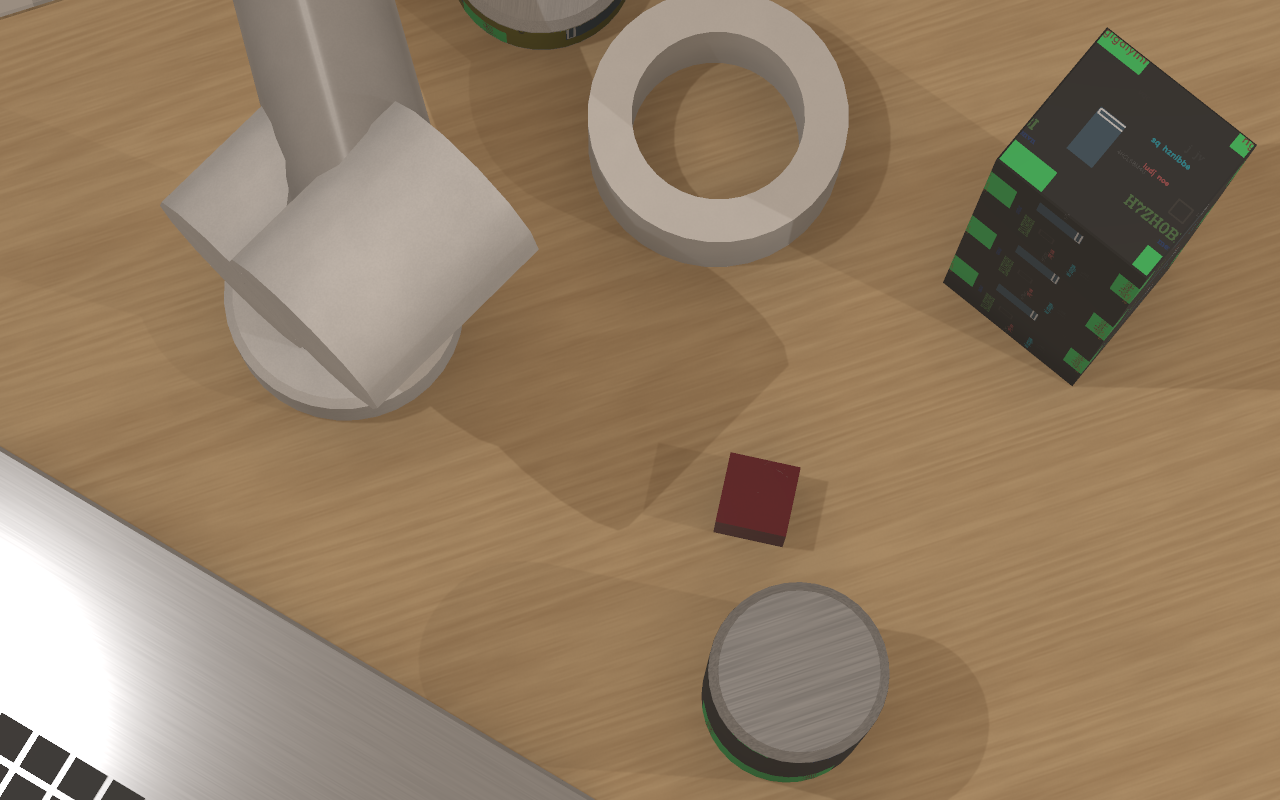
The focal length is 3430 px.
How long would a straight line from the box at <1093, 205> to the block at <757, 499> be in feet? Reply in plain English. The distance is about 0.8 ft.
What is the distance between the camera and the box at <1093, 205> in feet? Reply in plain English. It's roughly 4.3 ft from the lens.
Give the depth of pixel <974, 413> relative to the camera. Measure in feet. Reply in plain English. 5.0 ft, roughly.
What's the distance to pixel <1062, 366> from the camera position in feet? Reply in plain English. I'd say 5.0 ft.
What distance separates the block at <757, 499> from the camera in feet? Reply in plain English. It's about 4.9 ft away.
Give the 3D distance separating the can at <794, 681> and pixel <346, 223>. Measure in feet. Reply in plain English. Straight line: 0.9 ft.
In this photo, does pixel <346, 223> lie less than 2 ft from the point the shot was taken from? (yes/no) no
